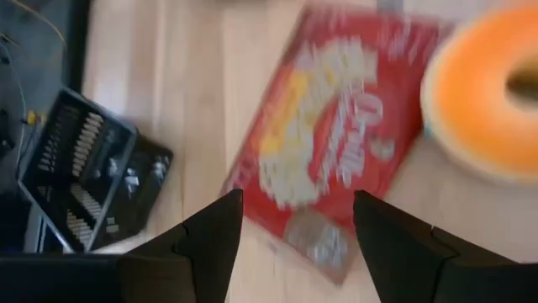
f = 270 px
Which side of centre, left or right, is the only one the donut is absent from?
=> left
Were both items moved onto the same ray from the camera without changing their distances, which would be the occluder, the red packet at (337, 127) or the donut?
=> the donut
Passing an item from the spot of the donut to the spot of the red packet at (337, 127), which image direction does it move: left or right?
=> left
